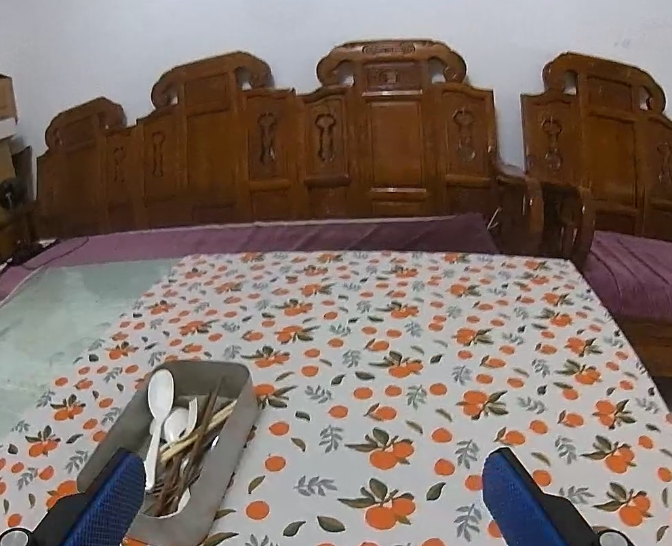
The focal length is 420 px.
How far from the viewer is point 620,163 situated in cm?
123.5

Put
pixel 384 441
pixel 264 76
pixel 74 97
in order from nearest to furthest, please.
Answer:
pixel 384 441
pixel 264 76
pixel 74 97

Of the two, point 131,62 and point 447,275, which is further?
point 131,62

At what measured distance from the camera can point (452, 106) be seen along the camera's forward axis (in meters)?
1.344

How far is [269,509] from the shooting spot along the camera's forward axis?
32.1cm

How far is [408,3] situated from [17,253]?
6.437 feet

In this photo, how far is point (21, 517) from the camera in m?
0.286

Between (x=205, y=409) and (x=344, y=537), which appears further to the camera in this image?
(x=205, y=409)

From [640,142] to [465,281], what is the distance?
45.32 inches

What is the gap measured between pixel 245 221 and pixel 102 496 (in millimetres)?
1531

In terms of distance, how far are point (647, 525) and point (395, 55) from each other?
1.470 meters

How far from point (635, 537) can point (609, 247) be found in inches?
42.22

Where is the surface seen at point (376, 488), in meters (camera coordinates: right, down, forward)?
(0.038, 0.191, 0.339)

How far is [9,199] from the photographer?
1.478 meters

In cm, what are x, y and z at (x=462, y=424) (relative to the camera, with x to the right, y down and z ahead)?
(13.4, 15.5, 40.3)

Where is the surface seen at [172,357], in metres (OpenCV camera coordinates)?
(-0.229, 0.114, 0.545)

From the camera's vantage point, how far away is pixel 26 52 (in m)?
1.551

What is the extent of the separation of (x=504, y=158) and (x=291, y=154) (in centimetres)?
77.4

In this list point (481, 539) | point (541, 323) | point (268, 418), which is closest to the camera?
point (481, 539)

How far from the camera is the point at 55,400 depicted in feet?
1.546

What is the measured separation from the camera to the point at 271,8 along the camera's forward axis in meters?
1.363

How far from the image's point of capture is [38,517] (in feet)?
0.955
